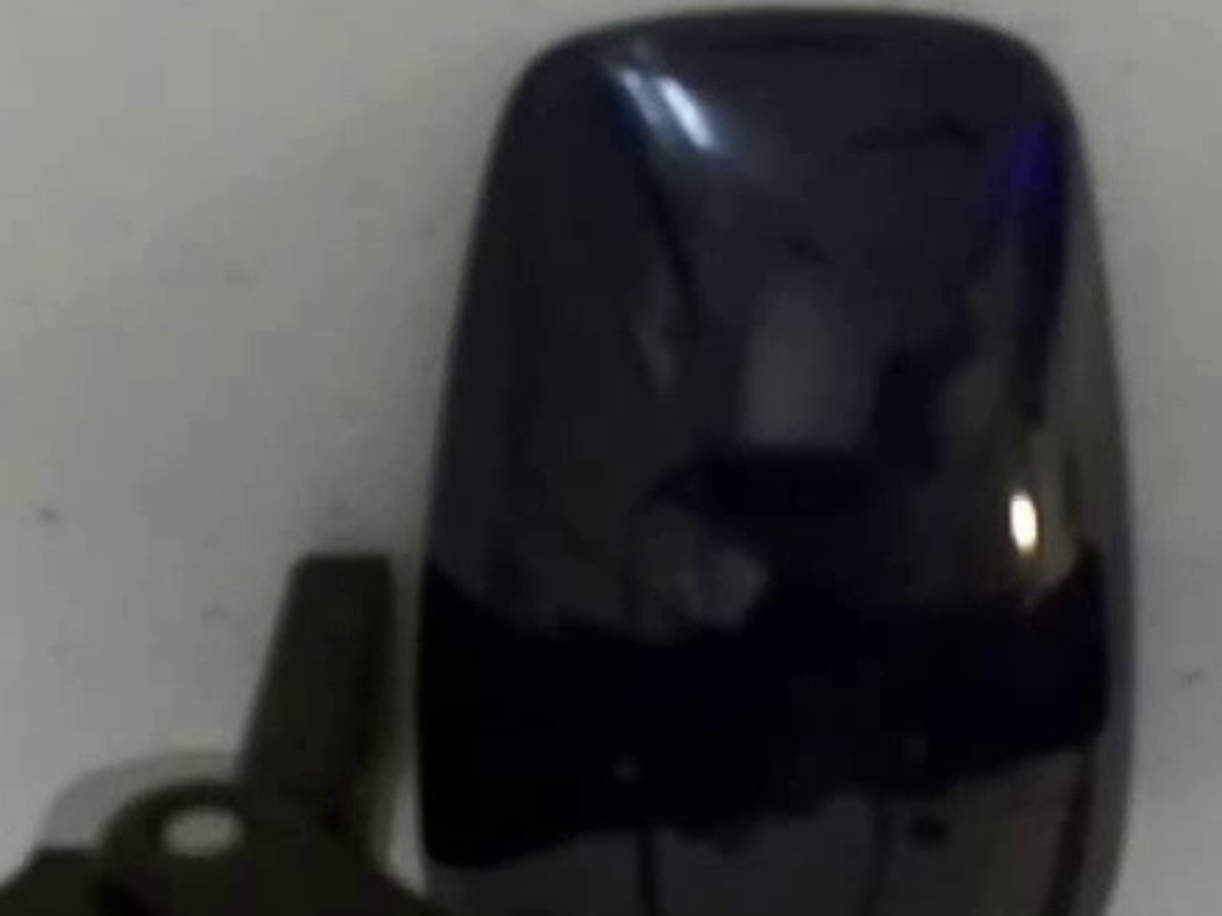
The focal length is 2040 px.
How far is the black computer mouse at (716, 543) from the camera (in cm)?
14.5
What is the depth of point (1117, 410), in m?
0.146
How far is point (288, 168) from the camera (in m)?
0.145
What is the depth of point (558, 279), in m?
0.136
